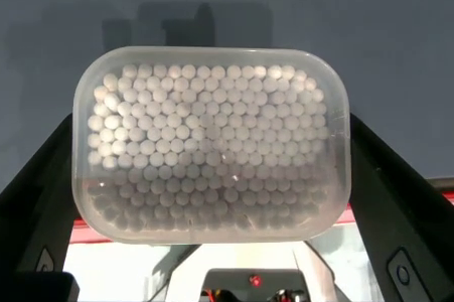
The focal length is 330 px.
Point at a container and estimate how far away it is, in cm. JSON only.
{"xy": [211, 126], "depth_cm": 10.6}
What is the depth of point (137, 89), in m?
0.104
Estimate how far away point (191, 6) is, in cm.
19.4
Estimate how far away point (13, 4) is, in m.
0.187
